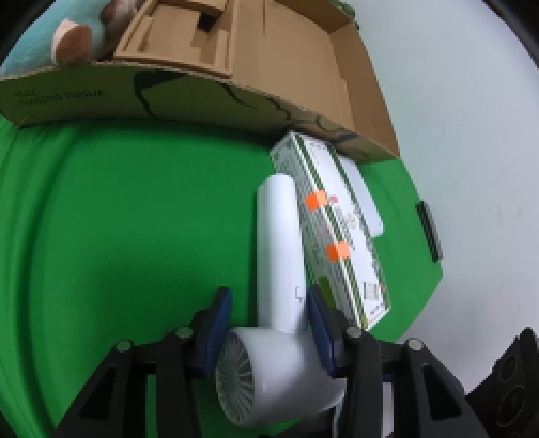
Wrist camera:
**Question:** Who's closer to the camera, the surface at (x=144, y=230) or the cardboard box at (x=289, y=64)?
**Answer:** the surface at (x=144, y=230)

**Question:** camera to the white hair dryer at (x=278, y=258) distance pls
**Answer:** ~12 centimetres

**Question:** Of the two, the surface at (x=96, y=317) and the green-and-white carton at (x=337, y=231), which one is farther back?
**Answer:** the green-and-white carton at (x=337, y=231)

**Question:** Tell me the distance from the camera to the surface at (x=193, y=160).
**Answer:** ~15 centimetres

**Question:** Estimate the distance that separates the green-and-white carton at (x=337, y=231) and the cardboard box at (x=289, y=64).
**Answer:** ~24 centimetres

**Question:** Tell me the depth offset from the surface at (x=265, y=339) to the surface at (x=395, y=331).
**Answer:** ~13 centimetres

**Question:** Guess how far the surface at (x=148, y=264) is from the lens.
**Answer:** ~11 centimetres

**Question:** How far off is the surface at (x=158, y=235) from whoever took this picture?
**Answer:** ~12 centimetres

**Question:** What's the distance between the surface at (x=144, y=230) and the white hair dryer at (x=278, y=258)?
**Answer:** ~8 centimetres

